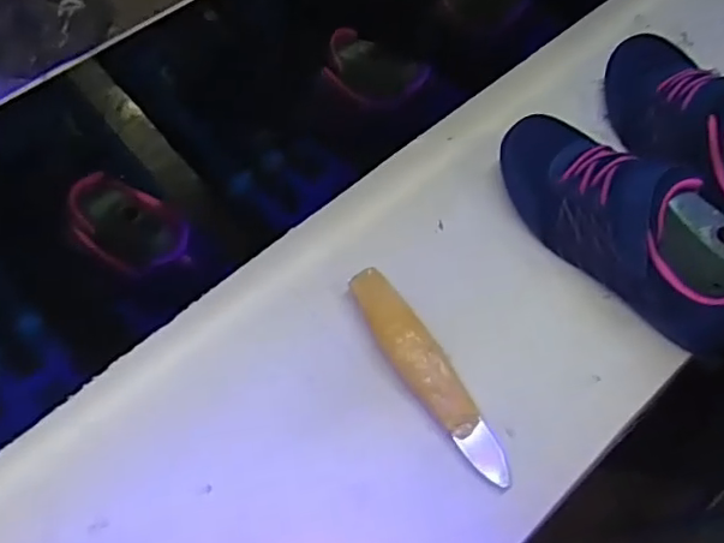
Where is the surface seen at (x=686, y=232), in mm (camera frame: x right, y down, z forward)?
(203, -24, 436)

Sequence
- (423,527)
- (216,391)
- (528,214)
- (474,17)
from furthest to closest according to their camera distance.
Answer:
(474,17) > (528,214) > (216,391) > (423,527)

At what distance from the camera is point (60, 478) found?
0.452 m

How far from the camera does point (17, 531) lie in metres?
0.440

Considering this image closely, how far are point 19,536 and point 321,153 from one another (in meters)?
0.367

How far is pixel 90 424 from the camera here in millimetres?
465

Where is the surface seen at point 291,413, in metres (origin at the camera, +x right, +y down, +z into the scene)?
(-0.045, 0.091, 0.465)

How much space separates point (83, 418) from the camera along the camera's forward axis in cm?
46.8

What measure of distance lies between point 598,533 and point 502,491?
2.323 ft

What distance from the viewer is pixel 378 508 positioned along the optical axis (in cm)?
43.6

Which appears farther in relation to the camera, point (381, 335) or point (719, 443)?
point (719, 443)

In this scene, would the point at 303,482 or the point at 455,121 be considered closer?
the point at 303,482

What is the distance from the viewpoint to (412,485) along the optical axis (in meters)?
0.438

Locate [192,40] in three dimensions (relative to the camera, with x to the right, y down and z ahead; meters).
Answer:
(-0.157, -0.214, 0.658)

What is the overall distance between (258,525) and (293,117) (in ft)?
1.162

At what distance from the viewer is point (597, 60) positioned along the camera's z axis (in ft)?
2.025

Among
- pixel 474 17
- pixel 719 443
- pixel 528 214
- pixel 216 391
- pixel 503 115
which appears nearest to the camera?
pixel 216 391

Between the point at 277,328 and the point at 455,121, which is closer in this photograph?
the point at 277,328

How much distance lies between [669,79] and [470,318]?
0.810 feet

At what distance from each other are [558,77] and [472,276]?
0.226m

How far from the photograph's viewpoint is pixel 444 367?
1.510 ft

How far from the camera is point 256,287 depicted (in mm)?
516

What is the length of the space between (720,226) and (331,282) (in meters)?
0.262
